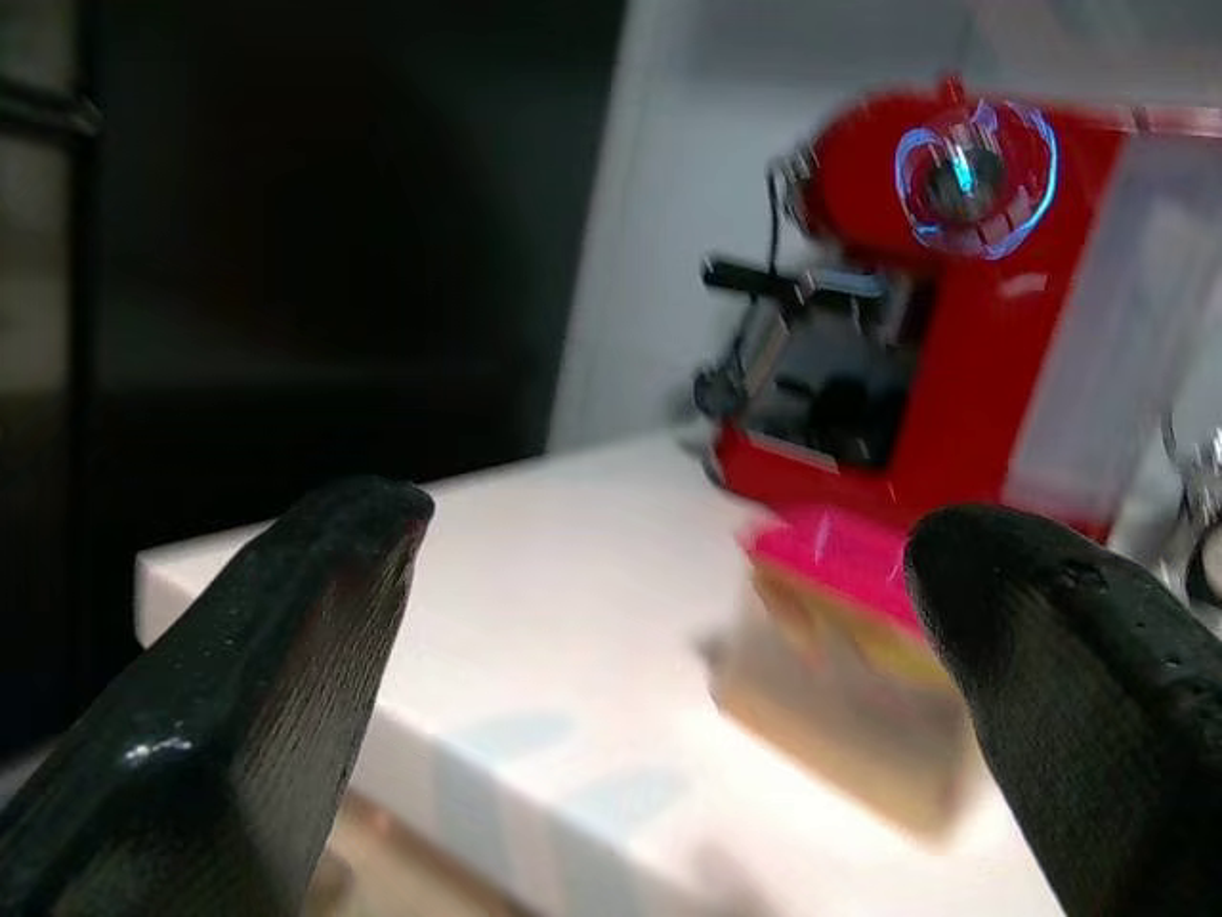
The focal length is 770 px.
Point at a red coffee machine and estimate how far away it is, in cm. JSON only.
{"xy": [1041, 371], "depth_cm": 44.2}
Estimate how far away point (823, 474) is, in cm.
51.4
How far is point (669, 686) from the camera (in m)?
0.290
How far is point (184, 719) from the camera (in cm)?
5.6
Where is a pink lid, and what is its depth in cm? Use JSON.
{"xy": [833, 549], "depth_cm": 25.5}
